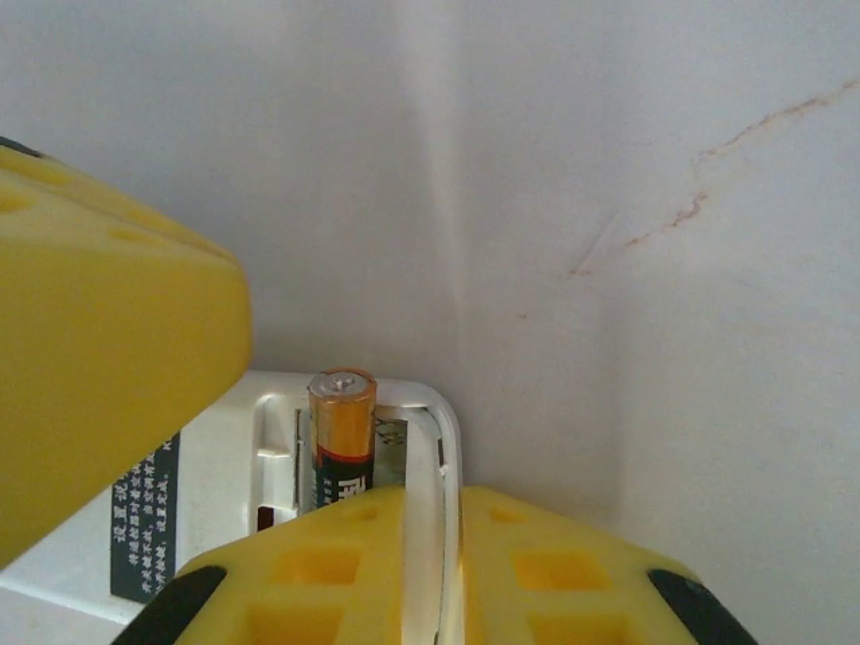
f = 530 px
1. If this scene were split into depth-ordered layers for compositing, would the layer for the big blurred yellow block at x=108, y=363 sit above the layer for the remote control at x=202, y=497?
yes
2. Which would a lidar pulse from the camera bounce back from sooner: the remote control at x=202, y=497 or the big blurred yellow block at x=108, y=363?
the big blurred yellow block
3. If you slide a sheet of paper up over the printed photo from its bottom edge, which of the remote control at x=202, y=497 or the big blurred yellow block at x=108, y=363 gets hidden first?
the remote control
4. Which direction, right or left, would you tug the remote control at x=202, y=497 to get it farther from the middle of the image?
left
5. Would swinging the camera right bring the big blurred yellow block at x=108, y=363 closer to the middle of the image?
no
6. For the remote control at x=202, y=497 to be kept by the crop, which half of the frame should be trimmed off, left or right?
right
